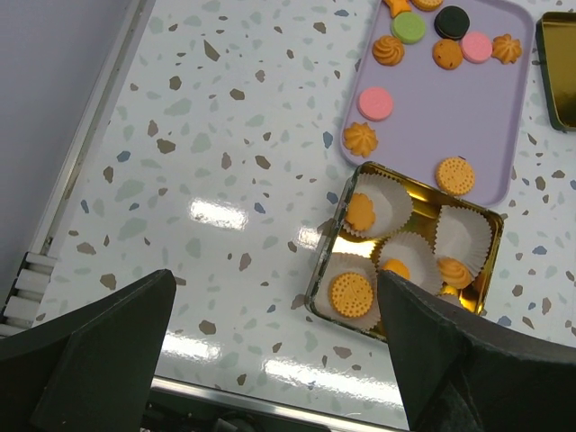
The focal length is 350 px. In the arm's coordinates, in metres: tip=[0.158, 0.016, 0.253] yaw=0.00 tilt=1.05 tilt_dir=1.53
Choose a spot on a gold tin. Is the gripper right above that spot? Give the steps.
Gold tin: pixel (428, 200)
Where the gripper would land: (263, 286)
Offset right in the picture ≈ 0.183 m
Offset up in the picture ≈ 0.095 m
Picture right, in the arm's axes = (cos(yaw), sin(yaw)) = (cos(0.00), sin(0.00)) = (1.000, 0.000)
Picture up, in the arm's axes = (-sin(yaw), cos(yaw)) = (0.000, 1.000)
Move = offset right × picture right + offset up × picture up = 0.183 × (1.000, 0.000) + 0.095 × (0.000, 1.000) = (0.183, 0.095) m
Goal = tip + move = (0.158, 0.016) + (0.183, 0.095) = (0.341, 0.111) m
Length of the move = √(0.183² + 0.095²) = 0.206 m
Lined up (within 0.02 m)? 0.206 ≥ 0.02, so no
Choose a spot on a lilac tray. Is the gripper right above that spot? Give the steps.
Lilac tray: pixel (463, 112)
Where the gripper would land: (263, 286)
Offset right in the picture ≈ 0.253 m
Offset up in the picture ≈ 0.223 m
Picture right, in the arm's axes = (cos(yaw), sin(yaw)) = (cos(0.00), sin(0.00)) = (1.000, 0.000)
Picture up, in the arm's axes = (-sin(yaw), cos(yaw)) = (0.000, 1.000)
Move = offset right × picture right + offset up × picture up = 0.253 × (1.000, 0.000) + 0.223 × (0.000, 1.000) = (0.253, 0.223) m
Goal = tip + move = (0.158, 0.016) + (0.253, 0.223) = (0.411, 0.239) m
Length of the move = √(0.253² + 0.223²) = 0.337 m
Lined up (within 0.02 m)? 0.337 ≥ 0.02, so no
